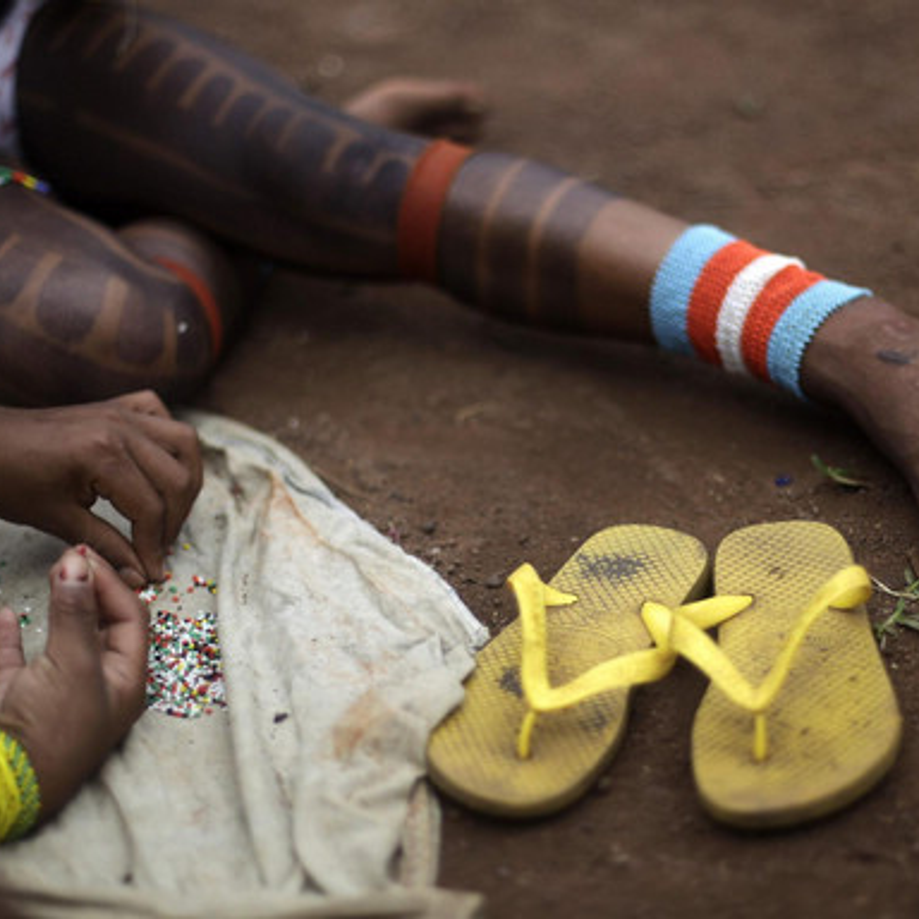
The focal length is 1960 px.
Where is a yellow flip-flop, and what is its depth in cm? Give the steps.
Location: (565, 673)
Edges: (465, 802), (676, 532)
Apparent span = √((676 − 465)² + (802 − 532)²) = 343 px
Actual span ≈ 20.4 cm
Distance from the camera = focal length × actual span / apparent span = 1960 × 20.4 / 343 = 116.6 cm
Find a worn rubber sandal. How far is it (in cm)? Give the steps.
Location: (790, 683)
Edges: (788, 824), (793, 522)
Apparent span = √((793 − 788)² + (824 − 522)²) = 302 px
Actual span ≈ 17.6 cm
Distance from the camera = focal length × actual span / apparent span = 1960 × 17.6 / 302 = 114.2 cm
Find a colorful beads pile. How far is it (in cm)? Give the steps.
Location: (183, 654)
Edges: (175, 585), (190, 716)
Apparent span = √((190 − 175)² + (716 − 585)²) = 132 px
Actual span ≈ 8.4 cm
Distance from the camera = focal length × actual span / apparent span = 1960 × 8.4 / 132 = 124.7 cm
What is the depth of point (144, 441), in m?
1.27
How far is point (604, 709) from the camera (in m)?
1.16
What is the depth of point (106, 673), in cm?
117.7
